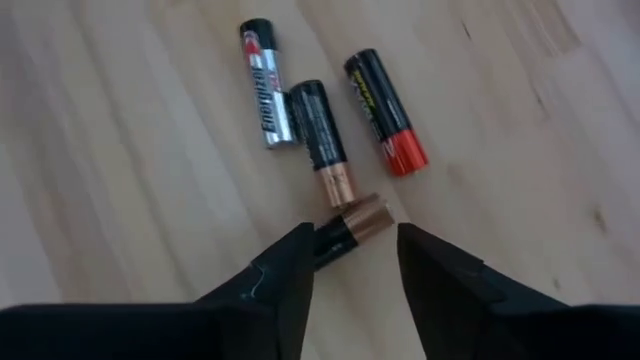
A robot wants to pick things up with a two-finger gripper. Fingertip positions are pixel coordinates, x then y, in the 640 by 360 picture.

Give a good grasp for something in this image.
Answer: [[320, 61], [342, 288]]

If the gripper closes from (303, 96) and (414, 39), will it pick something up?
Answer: No

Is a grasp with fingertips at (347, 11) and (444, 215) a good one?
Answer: Yes

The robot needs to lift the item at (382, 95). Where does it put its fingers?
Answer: [[320, 32], [447, 204]]

